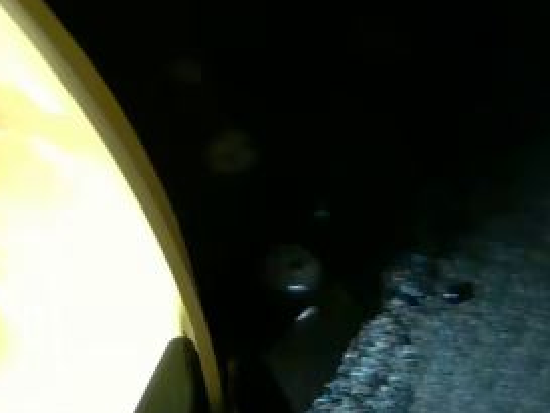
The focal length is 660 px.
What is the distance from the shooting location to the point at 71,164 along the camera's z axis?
9.0 centimetres

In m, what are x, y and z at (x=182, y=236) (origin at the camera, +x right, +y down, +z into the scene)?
(-0.013, 0.004, 0.094)

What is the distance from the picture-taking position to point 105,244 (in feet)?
0.312

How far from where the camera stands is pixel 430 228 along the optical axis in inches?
3.45

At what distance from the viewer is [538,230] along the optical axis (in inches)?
3.39

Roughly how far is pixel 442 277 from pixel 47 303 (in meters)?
0.059

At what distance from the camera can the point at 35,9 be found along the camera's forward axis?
7.9cm

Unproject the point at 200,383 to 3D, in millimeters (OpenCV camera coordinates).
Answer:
(-10, 22, 85)

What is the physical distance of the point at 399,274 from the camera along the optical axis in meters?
0.092

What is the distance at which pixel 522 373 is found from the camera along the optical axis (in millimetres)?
97

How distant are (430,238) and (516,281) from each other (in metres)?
0.013

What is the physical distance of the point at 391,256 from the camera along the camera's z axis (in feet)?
0.297

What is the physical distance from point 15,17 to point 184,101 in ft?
0.082

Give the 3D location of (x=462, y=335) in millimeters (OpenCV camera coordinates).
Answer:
(25, 17, 95)

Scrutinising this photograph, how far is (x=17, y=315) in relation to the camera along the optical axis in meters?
0.103

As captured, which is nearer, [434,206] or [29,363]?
[434,206]

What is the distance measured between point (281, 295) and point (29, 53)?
0.048 metres

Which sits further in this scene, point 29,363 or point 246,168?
point 29,363
